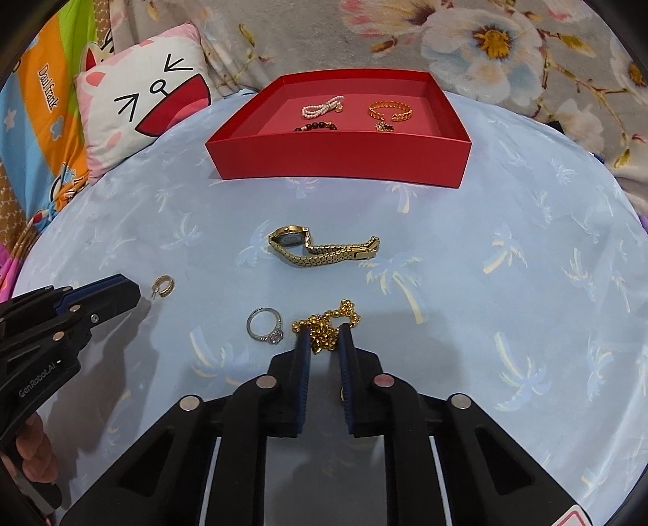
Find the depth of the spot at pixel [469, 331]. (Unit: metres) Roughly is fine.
0.12 meters
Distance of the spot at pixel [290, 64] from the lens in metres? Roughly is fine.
0.39 meters
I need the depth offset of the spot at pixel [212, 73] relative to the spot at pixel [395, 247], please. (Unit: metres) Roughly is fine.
0.29 meters
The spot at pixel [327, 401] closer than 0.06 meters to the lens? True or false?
false
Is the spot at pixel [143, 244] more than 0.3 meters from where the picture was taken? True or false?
false
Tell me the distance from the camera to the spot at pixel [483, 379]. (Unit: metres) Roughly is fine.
0.10 meters
